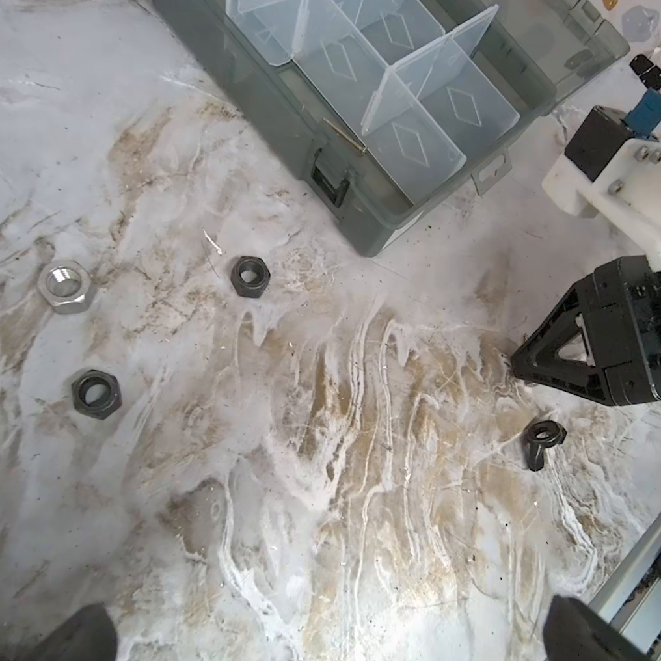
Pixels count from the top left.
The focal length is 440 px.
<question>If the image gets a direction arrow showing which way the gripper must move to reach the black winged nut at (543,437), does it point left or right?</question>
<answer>Right</answer>
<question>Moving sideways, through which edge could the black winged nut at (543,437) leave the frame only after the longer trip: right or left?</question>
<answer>Left</answer>
